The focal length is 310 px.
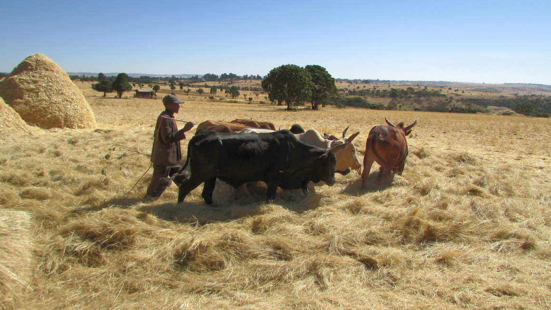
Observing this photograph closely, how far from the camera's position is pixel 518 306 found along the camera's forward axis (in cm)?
274

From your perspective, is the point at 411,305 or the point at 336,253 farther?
the point at 336,253

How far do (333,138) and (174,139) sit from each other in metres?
3.57

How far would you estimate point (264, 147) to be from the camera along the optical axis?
5098mm

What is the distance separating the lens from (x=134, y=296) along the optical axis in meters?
2.90

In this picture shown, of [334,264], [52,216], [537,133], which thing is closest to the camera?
[334,264]

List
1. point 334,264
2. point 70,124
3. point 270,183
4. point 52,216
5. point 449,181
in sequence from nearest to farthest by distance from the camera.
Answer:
point 334,264
point 52,216
point 270,183
point 449,181
point 70,124

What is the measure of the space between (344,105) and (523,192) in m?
53.2

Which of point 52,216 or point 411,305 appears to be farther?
point 52,216

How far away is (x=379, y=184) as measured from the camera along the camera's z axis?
246 inches

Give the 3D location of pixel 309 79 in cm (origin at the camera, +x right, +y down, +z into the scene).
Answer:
(411, -911, 3709)

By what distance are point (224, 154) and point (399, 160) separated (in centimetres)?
375

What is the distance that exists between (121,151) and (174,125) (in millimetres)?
3583

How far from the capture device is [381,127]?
6.21m

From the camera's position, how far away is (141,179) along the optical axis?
6.26m

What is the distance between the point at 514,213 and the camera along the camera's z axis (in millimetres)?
4833

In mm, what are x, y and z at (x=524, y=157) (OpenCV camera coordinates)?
(7819, 67, 9603)

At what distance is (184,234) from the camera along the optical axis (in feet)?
13.0

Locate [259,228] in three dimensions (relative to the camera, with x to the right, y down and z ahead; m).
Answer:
(-0.22, 1.00, 4.18)

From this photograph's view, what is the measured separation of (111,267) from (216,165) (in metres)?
2.04

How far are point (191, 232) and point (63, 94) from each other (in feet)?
37.0

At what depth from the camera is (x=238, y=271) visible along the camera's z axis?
3.27 m

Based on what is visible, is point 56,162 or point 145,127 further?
point 145,127
